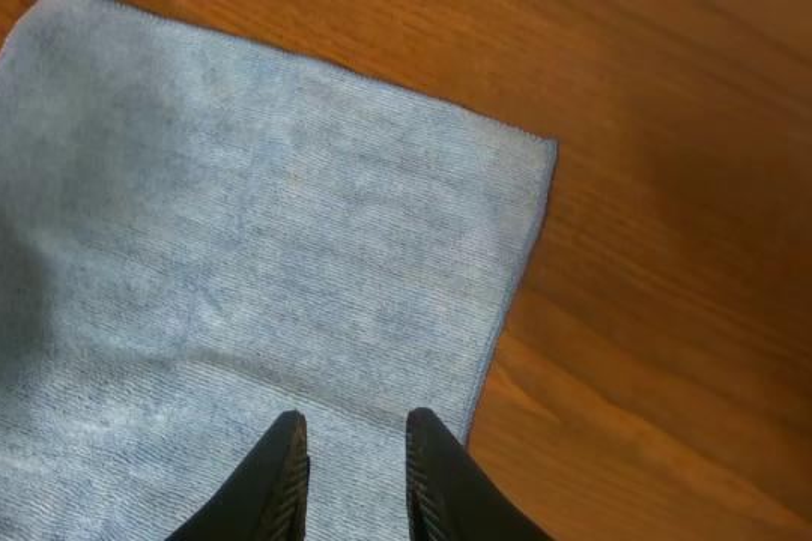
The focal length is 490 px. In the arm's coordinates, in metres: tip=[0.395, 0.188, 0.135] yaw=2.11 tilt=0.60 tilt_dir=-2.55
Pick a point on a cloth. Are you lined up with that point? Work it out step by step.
Cloth: at (223, 238)
Spot straight below the gripper: (360, 389)
Gap right in the picture ≈ -0.070 m
Gap up in the picture ≈ 0.074 m
Picture right, in the arm's axes = (cos(yaw), sin(yaw)) = (cos(2.11), sin(2.11)) = (-0.513, 0.858)
Picture up, in the arm's axes = (-sin(yaw), cos(yaw)) = (-0.858, -0.513)
Move = gap right × picture right + gap up × picture up = -0.070 × (-0.513, 0.858) + 0.074 × (-0.858, -0.513) = (-0.028, -0.098) m
New position = tip + move = (0.395, 0.188) + (-0.028, -0.098) = (0.367, 0.090) m
Length of the move = √((-0.028)² + (-0.098)²) = 0.102 m
Lined up (within 0.02 m)? 0.102 ≥ 0.02, so no
